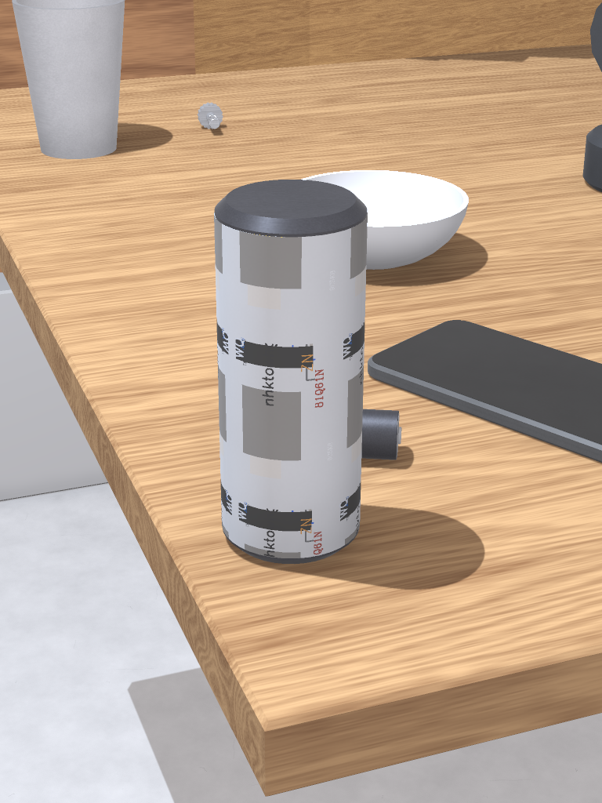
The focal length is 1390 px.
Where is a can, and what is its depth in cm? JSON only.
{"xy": [291, 366], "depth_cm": 47.8}
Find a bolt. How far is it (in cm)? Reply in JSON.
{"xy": [210, 115], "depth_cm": 107.0}
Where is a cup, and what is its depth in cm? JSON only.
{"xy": [73, 73], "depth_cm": 97.3}
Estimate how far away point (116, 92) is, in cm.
100.5
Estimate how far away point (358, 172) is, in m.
0.85
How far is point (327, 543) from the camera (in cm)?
51.3
